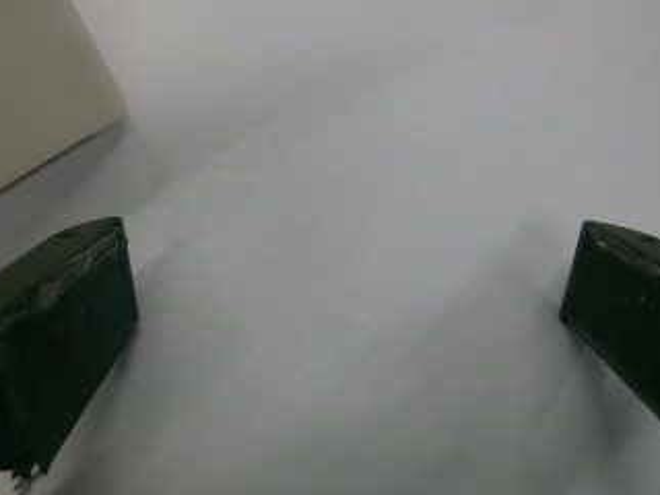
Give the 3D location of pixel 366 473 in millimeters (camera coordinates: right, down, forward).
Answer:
(7, 42, 84)

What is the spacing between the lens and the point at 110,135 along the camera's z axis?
111mm

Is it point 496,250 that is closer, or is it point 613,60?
point 496,250

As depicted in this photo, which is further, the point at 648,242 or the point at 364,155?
the point at 364,155

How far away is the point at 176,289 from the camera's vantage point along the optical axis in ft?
0.315

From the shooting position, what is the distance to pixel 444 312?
0.319 ft

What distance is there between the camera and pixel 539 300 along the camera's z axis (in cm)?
10.0

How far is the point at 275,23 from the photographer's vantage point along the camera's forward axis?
0.130 meters

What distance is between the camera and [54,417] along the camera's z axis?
0.061 m

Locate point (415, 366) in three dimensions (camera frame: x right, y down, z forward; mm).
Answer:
(18, 24, 92)

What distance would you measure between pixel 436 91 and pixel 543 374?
7.6 centimetres

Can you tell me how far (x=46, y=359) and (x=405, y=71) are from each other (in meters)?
0.109

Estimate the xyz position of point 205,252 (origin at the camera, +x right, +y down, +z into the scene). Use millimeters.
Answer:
(-28, 1, 100)

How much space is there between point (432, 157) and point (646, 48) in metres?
0.081

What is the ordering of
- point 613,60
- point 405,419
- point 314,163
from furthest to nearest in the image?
point 613,60 > point 314,163 > point 405,419

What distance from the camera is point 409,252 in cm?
10.3

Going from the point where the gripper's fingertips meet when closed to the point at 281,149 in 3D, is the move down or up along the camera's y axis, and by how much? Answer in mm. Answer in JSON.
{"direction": "up", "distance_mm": 32}

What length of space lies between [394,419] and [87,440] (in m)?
0.059

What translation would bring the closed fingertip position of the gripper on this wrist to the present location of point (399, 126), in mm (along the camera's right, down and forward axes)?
(11, -39, 3)

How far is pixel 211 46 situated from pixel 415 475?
0.119 m

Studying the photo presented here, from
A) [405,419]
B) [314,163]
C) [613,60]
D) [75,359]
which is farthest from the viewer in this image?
[613,60]

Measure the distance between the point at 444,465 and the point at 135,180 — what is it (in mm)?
92

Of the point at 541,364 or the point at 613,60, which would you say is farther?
the point at 613,60

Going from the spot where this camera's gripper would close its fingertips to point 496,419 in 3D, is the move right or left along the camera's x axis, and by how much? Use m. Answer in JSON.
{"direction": "right", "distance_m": 0.026}

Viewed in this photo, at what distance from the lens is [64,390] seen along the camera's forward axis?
0.063m

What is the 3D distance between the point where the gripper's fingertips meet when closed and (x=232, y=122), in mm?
51

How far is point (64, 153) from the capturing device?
108 millimetres
